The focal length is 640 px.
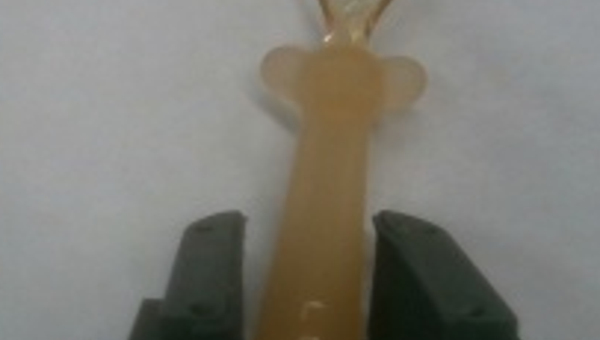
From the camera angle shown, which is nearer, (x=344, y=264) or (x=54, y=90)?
(x=344, y=264)

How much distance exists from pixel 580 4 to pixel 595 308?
56 millimetres

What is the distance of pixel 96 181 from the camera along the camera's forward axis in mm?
115

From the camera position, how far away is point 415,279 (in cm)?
7.9

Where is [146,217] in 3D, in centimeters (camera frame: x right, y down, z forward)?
(-2.8, 0.9, 11.4)

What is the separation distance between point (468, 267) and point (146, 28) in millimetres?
75

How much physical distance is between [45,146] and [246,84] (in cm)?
3.9

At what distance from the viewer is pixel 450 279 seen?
0.078 metres

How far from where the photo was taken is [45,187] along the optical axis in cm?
11.4

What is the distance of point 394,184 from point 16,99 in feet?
0.235

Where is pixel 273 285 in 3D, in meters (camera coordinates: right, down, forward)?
(-0.004, 0.016, 0.087)

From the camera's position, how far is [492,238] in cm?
11.6

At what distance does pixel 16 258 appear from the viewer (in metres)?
0.111

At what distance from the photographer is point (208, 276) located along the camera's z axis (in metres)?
0.078

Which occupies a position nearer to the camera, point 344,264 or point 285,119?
point 344,264

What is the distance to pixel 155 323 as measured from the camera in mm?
77

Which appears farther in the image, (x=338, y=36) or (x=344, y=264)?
(x=338, y=36)

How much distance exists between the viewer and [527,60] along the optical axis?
123 millimetres

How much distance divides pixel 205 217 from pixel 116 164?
1.9 centimetres

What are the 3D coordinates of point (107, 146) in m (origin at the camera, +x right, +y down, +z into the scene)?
(-0.035, -0.004, 0.116)

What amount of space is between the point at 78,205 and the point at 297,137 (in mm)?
42
